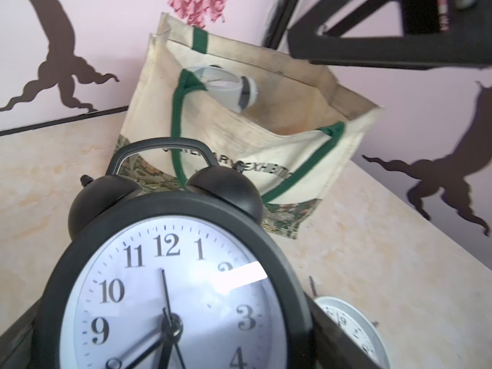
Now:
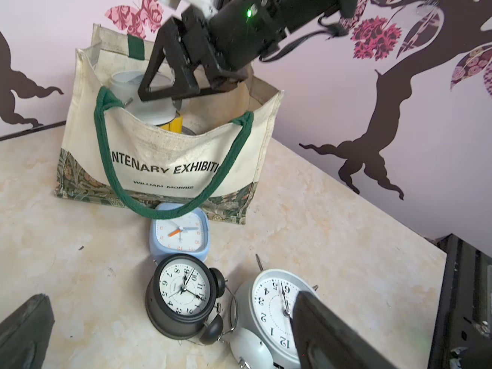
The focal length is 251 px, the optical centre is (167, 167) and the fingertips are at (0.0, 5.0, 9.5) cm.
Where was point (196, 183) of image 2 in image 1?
[260, 185]
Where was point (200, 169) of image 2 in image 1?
[268, 171]
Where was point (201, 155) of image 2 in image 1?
[274, 157]
